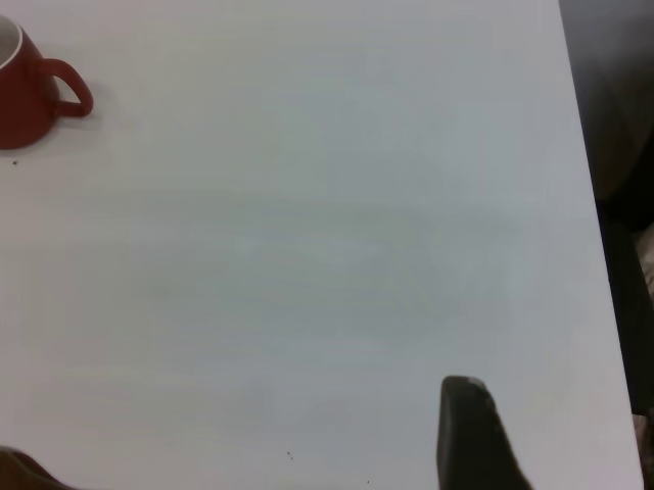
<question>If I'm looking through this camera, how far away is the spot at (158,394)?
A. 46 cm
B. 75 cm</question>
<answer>A</answer>
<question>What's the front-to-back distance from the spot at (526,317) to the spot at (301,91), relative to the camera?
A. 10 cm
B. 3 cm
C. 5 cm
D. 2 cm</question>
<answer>A</answer>
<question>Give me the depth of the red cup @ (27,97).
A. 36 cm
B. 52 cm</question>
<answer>B</answer>
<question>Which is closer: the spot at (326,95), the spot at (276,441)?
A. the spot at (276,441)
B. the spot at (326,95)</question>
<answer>A</answer>
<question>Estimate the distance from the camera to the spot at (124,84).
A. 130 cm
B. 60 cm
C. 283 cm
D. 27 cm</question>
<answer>B</answer>
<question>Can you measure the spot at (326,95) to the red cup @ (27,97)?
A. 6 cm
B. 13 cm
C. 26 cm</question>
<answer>C</answer>
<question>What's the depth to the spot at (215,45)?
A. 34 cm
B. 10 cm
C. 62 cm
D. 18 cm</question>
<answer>C</answer>
